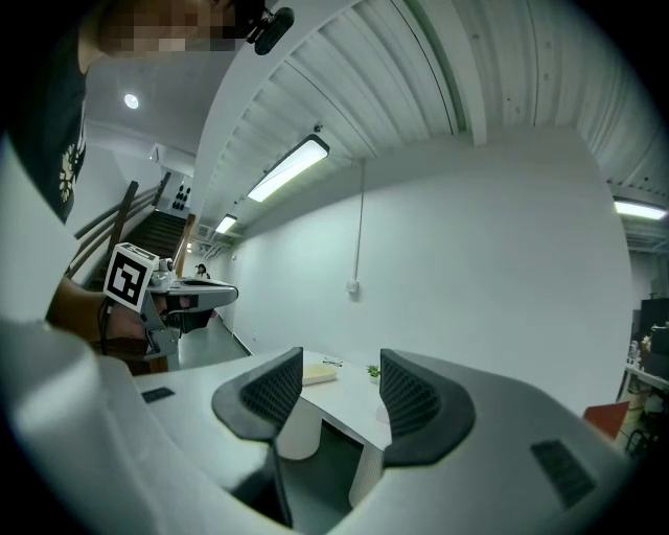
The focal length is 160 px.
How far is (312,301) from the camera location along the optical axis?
1.514 meters

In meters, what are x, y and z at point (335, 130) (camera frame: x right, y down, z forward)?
(-0.006, -1.236, 1.123)

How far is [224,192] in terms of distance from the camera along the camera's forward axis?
7.020ft

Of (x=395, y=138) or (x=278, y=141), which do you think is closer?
(x=395, y=138)

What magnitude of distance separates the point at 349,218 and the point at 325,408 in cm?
138.9

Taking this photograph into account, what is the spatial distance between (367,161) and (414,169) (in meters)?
0.557

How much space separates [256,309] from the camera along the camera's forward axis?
230.0cm

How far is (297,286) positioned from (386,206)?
1.210 m

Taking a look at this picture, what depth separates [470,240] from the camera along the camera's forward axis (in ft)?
2.497

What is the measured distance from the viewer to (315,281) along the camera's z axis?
60.68 inches

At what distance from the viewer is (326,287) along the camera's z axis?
1427 millimetres

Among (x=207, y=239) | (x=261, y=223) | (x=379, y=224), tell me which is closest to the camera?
(x=379, y=224)

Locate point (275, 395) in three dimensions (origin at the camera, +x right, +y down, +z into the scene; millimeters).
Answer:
(-35, 74, 75)

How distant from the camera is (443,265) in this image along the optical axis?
850mm

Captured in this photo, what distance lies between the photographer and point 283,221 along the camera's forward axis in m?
2.258

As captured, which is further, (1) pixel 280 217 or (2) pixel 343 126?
(1) pixel 280 217

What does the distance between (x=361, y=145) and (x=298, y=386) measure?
5.753ft
